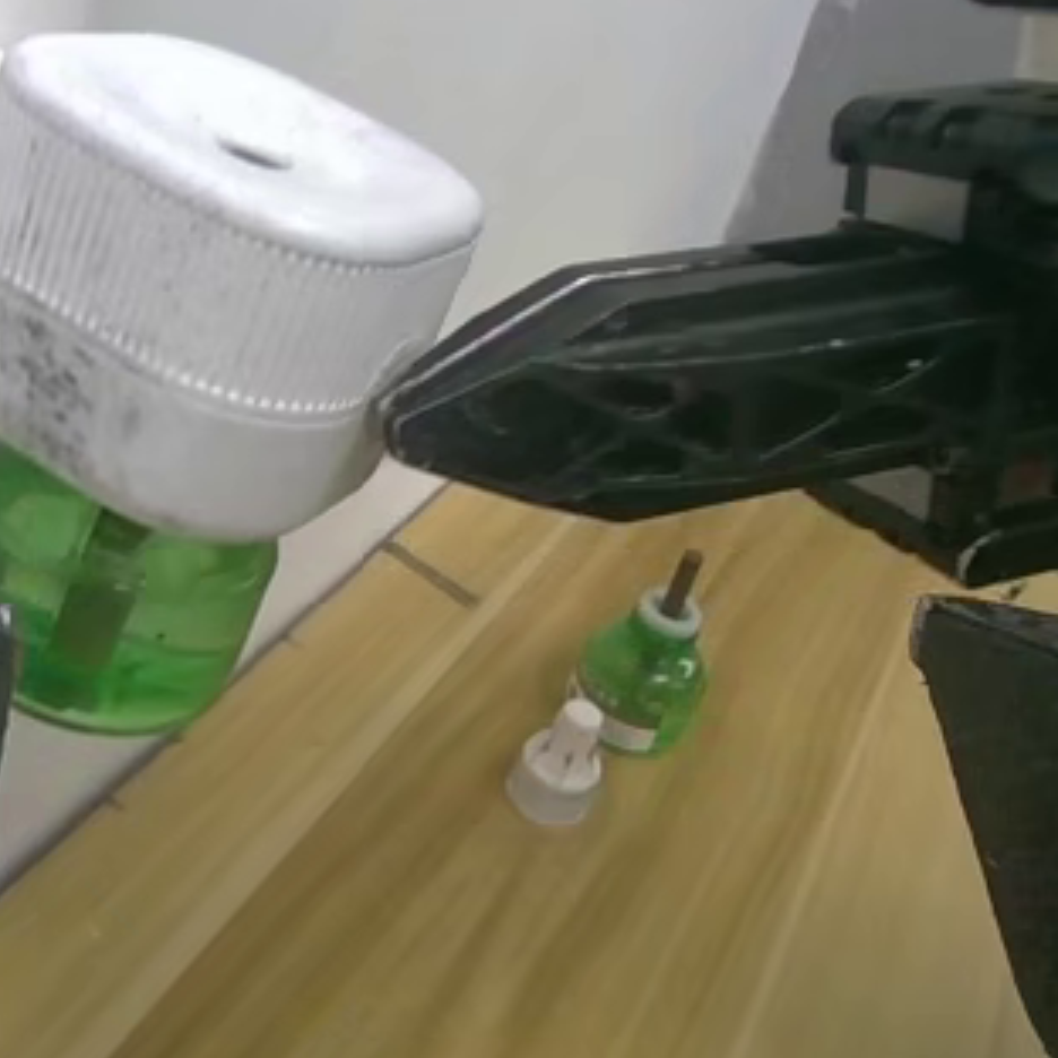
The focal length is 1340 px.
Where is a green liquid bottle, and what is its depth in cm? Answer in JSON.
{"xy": [106, 598], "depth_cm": 13.7}
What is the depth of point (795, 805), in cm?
45.9
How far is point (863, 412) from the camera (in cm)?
14.6
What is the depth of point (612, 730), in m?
0.449
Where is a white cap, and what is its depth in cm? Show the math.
Position in the image: (557, 764)
Edges: (535, 823), (590, 702)
Apparent size = √((590 - 535)² + (823 - 702)²) = 133 px
Real size ≈ 4.3 cm
Depth = focal length × real size / apparent size = 1340 × 4.3 / 133 = 43.3 cm
